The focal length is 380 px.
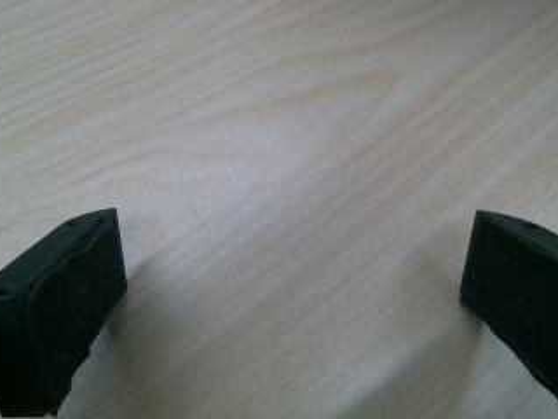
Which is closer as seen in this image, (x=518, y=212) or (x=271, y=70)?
(x=518, y=212)

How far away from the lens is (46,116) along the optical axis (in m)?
0.121

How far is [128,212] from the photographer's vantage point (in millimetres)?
107

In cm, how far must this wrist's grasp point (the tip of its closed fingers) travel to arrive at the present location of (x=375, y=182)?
2.9

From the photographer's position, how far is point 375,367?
0.297 feet

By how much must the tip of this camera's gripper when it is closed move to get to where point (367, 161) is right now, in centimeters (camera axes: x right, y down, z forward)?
(2.3, -2.2, 0.3)

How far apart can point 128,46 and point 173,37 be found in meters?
0.017

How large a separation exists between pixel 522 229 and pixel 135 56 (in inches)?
5.12

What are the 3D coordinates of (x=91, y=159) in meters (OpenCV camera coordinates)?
(-0.058, -0.015, 0.114)

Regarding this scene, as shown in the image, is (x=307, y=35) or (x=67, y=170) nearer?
(x=67, y=170)

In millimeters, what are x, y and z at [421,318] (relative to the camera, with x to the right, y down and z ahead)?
(35, 27, 96)

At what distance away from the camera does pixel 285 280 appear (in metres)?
0.099

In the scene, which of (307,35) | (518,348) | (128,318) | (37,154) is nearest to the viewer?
(518,348)

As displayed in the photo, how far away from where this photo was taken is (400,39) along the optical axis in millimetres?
143

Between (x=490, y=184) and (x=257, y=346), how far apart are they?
0.272 ft

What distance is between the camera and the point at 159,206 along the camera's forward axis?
108 millimetres

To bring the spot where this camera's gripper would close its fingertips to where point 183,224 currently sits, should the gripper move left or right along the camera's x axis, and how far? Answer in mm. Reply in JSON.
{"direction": "left", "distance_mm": 31}

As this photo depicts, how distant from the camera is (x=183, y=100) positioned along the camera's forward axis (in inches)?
4.96

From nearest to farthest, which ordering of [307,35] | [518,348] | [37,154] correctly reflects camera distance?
[518,348] → [37,154] → [307,35]

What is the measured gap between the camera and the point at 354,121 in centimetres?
12.4

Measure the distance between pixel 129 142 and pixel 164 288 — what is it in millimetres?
50

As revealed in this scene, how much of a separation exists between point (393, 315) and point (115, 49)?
130mm

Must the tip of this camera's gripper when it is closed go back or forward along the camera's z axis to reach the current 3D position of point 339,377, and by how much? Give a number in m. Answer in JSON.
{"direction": "back", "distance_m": 0.025}

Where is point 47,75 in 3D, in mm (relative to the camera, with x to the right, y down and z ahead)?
(-82, -47, 129)

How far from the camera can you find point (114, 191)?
0.109 metres

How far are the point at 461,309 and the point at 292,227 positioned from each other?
0.157ft

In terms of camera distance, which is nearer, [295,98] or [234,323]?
[234,323]
